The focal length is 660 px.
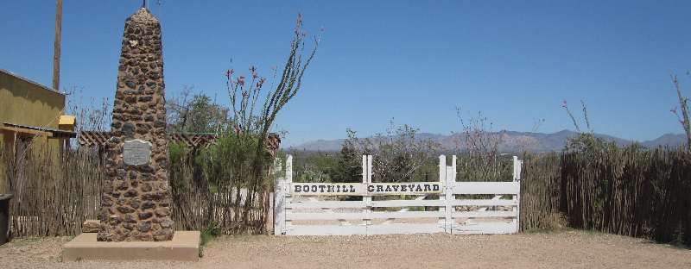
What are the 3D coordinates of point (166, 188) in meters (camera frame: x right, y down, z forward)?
(-2.76, 0.83, 10.22)

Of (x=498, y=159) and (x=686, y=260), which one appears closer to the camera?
(x=686, y=260)

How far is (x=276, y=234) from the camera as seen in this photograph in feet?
39.9

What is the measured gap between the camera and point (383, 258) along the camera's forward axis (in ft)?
33.6

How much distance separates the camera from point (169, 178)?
10812mm

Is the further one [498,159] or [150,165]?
[498,159]

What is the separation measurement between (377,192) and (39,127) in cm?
890

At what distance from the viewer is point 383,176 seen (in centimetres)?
1992

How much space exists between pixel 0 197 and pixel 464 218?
8368 mm

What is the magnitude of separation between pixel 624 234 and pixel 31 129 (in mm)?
12689

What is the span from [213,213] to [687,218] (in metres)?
8.34

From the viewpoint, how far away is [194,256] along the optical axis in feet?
31.8

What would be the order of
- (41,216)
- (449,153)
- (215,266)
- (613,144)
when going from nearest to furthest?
(215,266)
(41,216)
(613,144)
(449,153)

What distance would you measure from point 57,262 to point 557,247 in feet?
26.4

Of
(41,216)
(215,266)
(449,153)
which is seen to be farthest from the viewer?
(449,153)

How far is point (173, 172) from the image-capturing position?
465 inches

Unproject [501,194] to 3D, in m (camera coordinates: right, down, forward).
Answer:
(3.04, 1.17, 12.92)

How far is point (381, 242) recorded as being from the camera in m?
11.7

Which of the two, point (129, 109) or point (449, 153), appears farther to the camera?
point (449, 153)

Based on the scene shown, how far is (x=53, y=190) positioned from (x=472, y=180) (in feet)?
29.7

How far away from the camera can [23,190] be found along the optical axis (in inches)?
452

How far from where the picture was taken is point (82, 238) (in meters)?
10.2

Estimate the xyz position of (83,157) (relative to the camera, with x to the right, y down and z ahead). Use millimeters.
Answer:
(-4595, 401, 11617)
